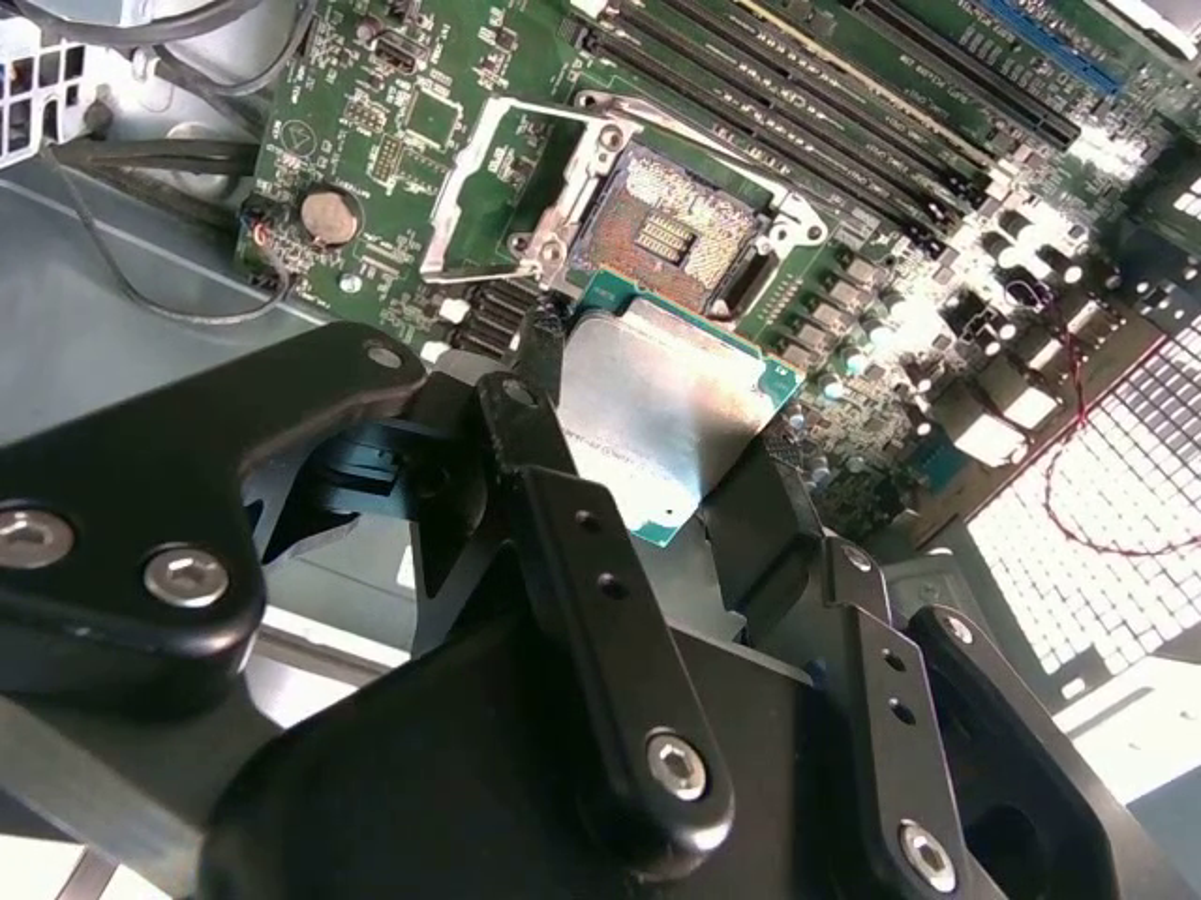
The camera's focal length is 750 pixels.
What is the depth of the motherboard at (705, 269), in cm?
28.5
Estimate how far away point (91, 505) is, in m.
0.06
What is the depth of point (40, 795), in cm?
5.7
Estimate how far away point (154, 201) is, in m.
0.29
